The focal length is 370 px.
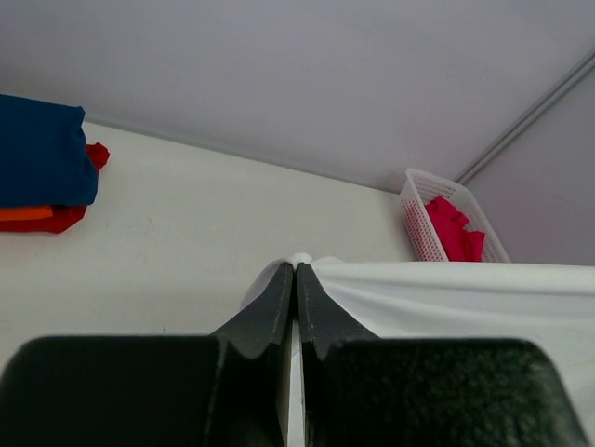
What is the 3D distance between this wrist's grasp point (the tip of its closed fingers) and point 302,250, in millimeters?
623

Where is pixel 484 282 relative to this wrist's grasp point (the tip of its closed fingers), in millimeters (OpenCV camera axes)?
(134, 21, 109)

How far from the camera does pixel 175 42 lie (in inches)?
26.12

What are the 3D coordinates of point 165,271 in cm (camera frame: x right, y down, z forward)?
(-22.1, 7.0, 60.3)

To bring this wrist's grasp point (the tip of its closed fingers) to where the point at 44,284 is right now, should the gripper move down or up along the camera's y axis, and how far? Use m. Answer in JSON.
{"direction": "down", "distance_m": 0.060}

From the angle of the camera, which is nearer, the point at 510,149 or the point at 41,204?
the point at 41,204

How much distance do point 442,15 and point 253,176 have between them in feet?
1.677

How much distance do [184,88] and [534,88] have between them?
85.4 centimetres

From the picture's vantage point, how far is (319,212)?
34.44 inches

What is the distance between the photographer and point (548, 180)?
0.924 m

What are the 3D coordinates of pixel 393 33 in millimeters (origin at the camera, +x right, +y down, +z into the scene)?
(191, -394, 731)

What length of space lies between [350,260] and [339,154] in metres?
0.304

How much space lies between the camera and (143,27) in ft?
2.074

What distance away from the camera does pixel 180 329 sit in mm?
556

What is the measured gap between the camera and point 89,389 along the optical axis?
0.030 metres

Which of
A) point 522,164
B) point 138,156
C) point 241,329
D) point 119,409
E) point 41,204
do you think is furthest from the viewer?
point 522,164

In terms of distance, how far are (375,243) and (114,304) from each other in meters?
0.590

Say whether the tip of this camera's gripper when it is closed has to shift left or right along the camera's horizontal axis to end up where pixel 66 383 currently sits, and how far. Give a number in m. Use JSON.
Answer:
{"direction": "left", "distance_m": 0.018}

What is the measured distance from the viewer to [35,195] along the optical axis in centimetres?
49.9

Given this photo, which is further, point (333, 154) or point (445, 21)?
point (333, 154)

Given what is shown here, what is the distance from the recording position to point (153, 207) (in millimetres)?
670

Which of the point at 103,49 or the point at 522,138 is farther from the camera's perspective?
the point at 522,138

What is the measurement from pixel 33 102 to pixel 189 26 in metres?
0.285

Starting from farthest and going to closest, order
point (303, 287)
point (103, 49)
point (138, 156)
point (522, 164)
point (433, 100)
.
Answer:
point (522, 164)
point (433, 100)
point (138, 156)
point (103, 49)
point (303, 287)

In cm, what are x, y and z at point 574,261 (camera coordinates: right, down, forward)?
(64.6, 7.5, 84.8)

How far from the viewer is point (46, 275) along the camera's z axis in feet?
1.697

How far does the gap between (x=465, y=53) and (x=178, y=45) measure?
60.6 centimetres
